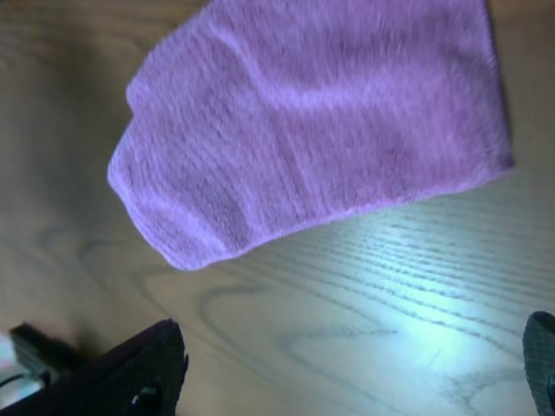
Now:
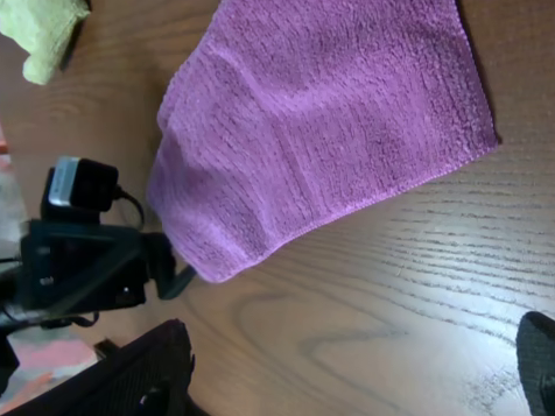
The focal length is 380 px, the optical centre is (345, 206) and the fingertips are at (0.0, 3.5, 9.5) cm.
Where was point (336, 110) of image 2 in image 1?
[347, 113]
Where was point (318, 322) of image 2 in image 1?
[299, 317]
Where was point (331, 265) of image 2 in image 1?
[320, 263]
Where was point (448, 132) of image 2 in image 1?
[470, 153]
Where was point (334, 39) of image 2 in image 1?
[356, 43]
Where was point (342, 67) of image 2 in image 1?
[364, 73]
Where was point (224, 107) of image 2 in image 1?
[218, 94]
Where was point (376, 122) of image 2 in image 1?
[389, 132]
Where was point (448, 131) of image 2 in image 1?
[470, 152]
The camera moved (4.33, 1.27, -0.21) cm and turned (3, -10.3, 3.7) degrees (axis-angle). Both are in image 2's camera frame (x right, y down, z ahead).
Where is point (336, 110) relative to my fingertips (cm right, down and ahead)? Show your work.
Match in image 1: (347, 113)
Lens distortion: small
With the camera's turn undone = (347, 113) rotated by (-3, 10.3, -3.7) degrees = (410, 130)
Parallax in x = 410 - 336 = 74 px
Pixels from centre = 410 - 345 = 65 px
Depth = (focal length × move right - pixels from centre × move ahead) / parallax = (380 × 4.33 - 65 × (-0.21)) / 74 = (1645.4 - (-13.65)) / 74 = 1659.05 / 74 = 22.4 cm
Right of the camera = (x - centre x) × depth / focal length = (336 - 345) × 22.4 / 380 = -0.5 cm
Down from the camera = (y - centre y) × depth / focal length = (110 - 206) × 22.4 / 380 = -5.7 cm
From the fingertips = (right, down, depth) - fingertips = (-0.5, -5.7, 22.4) - (0.0, 3.5, 9.5) = (-0.5, -9.2, 12.9) cm
Between the fingers? no
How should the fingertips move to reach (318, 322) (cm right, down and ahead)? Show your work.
Match in image 1: (299, 317)
Lens distortion: small
With the camera's turn undone = (299, 317) rotated by (-3, 10.3, -3.7) degrees = (375, 339)
Parallax in x = 375 - 318 = 57 px
Pixels from centre = 375 - 345 = 30 px
Depth = (focal length × move right - pixels from centre × move ahead) / parallax = (380 × 4.33 - 30 × (-0.21)) / 57 = (1645.4 - (-6.3)) / 57 = 1651.7 / 57 = 29.0 cm
Right of the camera = (x - centre x) × depth / focal length = (318 - 345) × 29.0 / 380 = -2.1 cm
Down from the camera = (y - centre y) × depth / focal length = (322 - 206) × 29.0 / 380 = 8.9 cm
From the fingertips = (right, down, depth) - fingertips = (-2.1, 8.9, 29.0) - (0.0, 3.5, 9.5) = (-2.1, 5.4, 19.5) cm
Between the fingers? no
